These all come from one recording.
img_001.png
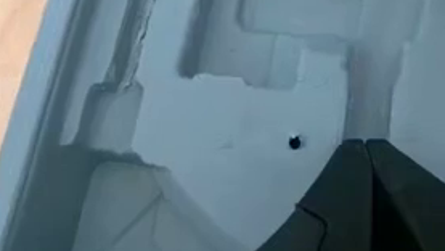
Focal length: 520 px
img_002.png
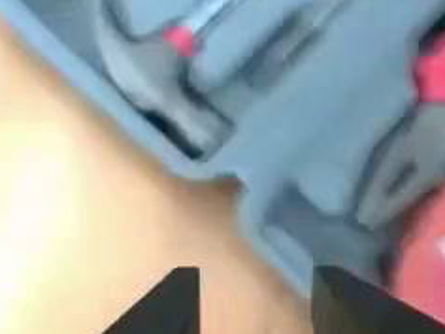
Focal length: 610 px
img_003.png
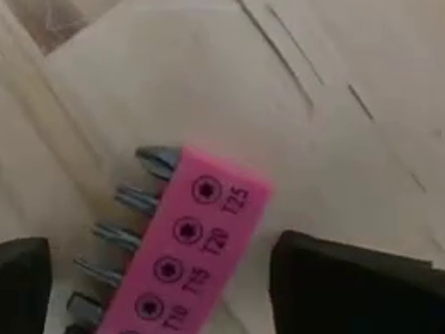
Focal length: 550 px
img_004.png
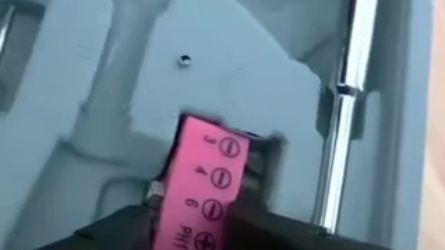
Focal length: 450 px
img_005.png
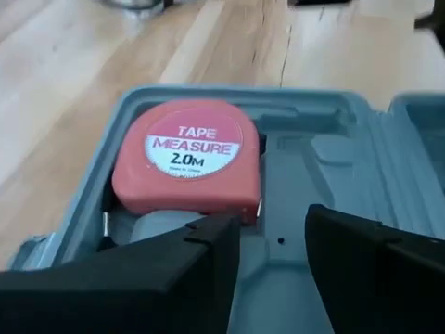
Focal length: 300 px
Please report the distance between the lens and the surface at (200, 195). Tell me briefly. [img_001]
It's about 4.7 in away.
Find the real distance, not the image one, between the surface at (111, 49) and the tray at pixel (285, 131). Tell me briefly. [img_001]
Roughly 1.9 in.
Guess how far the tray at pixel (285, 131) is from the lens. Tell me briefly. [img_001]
4.7 in or so.
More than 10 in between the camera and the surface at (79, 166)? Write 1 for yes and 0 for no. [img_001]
0
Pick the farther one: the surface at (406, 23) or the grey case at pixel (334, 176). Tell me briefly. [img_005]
That would be the surface at (406, 23).
